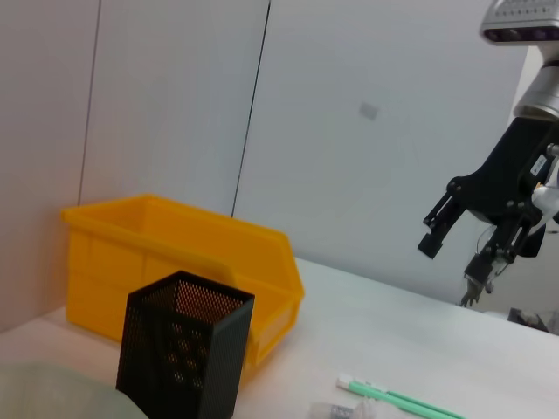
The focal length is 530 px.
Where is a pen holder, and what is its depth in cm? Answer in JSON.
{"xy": [187, 322], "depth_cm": 36.7}
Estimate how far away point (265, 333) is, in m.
0.487
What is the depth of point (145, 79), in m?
0.605
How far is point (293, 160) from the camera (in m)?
0.901
